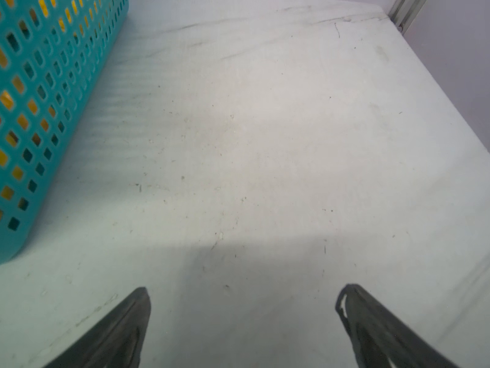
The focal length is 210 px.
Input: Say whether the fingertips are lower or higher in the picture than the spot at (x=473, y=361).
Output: Higher.
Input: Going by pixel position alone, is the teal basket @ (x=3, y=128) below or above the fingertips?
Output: Above.
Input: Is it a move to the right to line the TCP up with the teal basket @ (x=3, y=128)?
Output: No.
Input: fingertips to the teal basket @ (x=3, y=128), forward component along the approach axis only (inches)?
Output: 1.4 in.
